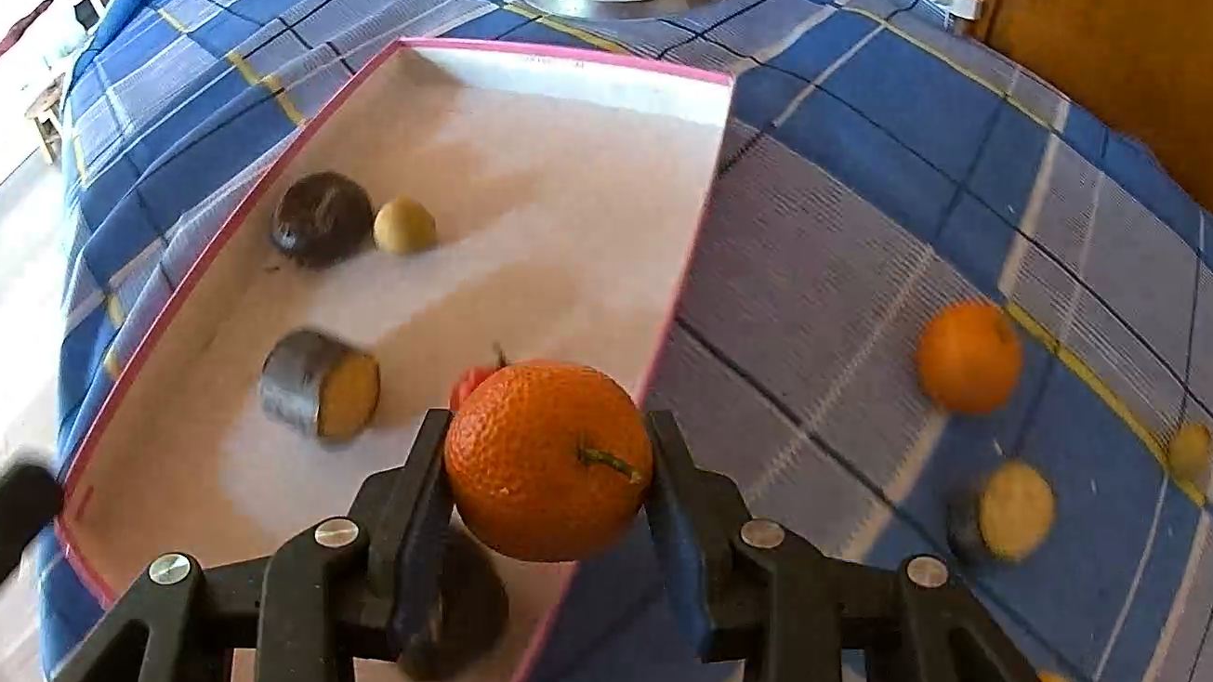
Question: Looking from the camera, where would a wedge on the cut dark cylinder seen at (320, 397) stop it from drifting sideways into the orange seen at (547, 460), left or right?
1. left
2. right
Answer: 2

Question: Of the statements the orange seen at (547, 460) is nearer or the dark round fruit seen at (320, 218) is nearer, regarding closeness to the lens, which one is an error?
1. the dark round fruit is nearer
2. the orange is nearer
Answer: 1

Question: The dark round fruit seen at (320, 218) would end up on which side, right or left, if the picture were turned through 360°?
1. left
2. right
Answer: 1

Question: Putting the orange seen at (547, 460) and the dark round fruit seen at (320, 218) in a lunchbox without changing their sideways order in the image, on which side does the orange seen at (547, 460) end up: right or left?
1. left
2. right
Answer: 2

